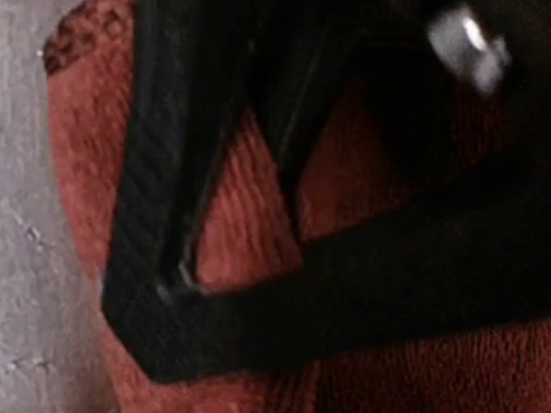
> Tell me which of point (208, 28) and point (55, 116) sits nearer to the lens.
point (208, 28)
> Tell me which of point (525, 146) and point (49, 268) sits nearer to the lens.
point (525, 146)
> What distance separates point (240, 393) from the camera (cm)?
8.0
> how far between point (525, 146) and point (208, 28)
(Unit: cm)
3.3
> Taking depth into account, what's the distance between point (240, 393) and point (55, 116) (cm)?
4.5
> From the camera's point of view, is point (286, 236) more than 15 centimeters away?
no
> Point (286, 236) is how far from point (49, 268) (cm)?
4.9
